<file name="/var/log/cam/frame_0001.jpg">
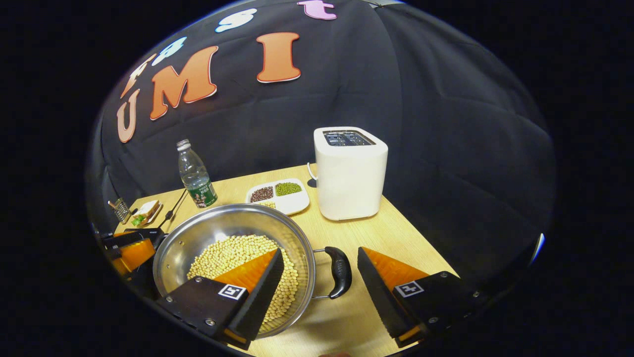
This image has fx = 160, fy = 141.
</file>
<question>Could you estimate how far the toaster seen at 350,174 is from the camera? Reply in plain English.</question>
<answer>Close to 23.1 centimetres.</answer>
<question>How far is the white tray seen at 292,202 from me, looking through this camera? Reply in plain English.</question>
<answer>Estimated at 33.8 centimetres.</answer>
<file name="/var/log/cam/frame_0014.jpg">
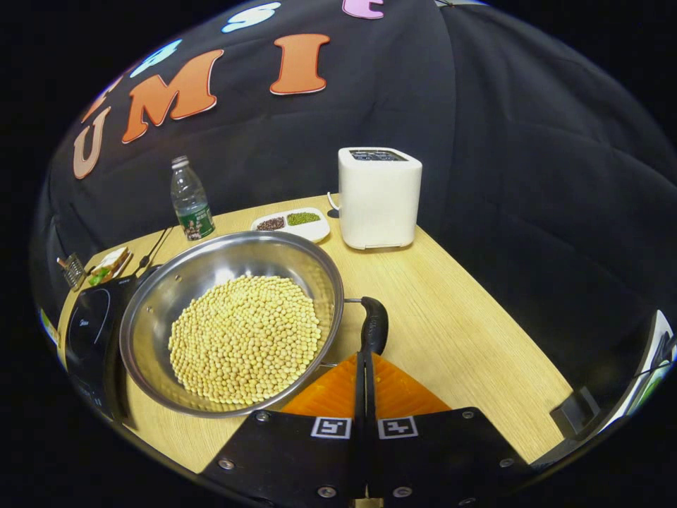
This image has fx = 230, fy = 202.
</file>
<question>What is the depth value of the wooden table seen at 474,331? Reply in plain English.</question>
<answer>Roughly 19.7 centimetres.</answer>
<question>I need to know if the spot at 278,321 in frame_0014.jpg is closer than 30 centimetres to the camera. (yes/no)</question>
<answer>yes</answer>
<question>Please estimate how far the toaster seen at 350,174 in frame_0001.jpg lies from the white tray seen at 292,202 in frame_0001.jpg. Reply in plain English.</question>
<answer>Roughly 16.0 centimetres in a straight line.</answer>
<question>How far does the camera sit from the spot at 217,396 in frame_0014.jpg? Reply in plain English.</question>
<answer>Maybe 13.8 centimetres.</answer>
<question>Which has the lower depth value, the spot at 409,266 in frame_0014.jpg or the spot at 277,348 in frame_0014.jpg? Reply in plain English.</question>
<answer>The spot at 277,348 in frame_0014.jpg, it seems.</answer>
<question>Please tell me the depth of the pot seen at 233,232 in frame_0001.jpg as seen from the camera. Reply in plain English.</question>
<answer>Its depth is about 24.5 centimetres.</answer>
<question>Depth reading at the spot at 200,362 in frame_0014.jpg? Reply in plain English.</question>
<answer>The spot at 200,362 in frame_0014.jpg sits about 17.0 centimetres away.</answer>
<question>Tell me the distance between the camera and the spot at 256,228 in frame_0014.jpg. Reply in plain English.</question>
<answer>It's 43.6 centimetres away.</answer>
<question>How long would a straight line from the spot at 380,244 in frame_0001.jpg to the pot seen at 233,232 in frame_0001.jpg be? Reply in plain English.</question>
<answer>Estimated: 25.4 centimetres.</answer>
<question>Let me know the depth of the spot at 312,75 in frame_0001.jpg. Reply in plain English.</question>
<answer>Its depth is about 46.4 centimetres.</answer>
